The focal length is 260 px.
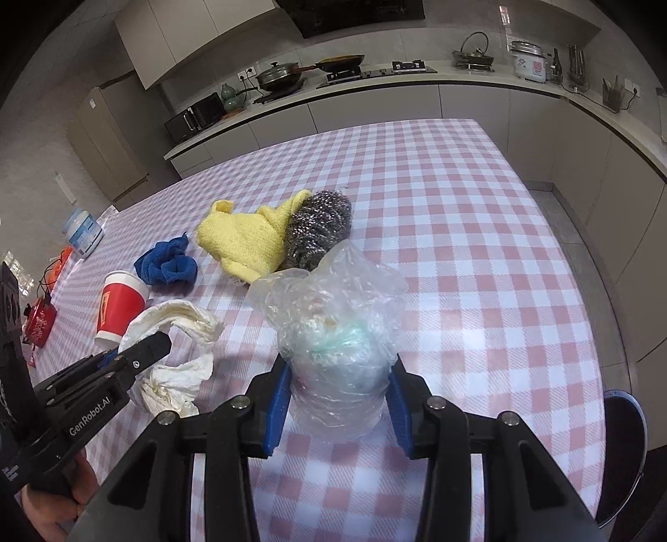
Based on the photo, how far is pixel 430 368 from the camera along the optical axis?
141mm

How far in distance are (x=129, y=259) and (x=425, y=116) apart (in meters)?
1.550

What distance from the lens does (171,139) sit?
172.5 cm

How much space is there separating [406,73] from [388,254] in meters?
1.496

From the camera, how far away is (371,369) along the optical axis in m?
0.088

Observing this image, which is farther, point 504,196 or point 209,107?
point 209,107

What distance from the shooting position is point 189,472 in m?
0.051

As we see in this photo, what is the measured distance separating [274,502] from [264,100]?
6.400ft

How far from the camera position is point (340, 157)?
1.106ft

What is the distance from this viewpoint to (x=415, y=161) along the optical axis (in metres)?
0.281

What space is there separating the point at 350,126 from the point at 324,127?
0.538 feet

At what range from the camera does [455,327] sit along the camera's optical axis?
0.495 ft

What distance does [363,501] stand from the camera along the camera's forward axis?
0.103 metres

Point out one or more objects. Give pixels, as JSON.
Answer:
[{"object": "clear plastic bag", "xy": [333, 316]}]

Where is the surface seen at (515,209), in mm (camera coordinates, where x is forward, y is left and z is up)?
(194, -174, 76)

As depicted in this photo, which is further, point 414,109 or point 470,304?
point 414,109

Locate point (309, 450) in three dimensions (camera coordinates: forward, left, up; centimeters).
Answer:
(12.9, 1.5, -9.6)

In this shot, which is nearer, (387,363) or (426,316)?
(387,363)
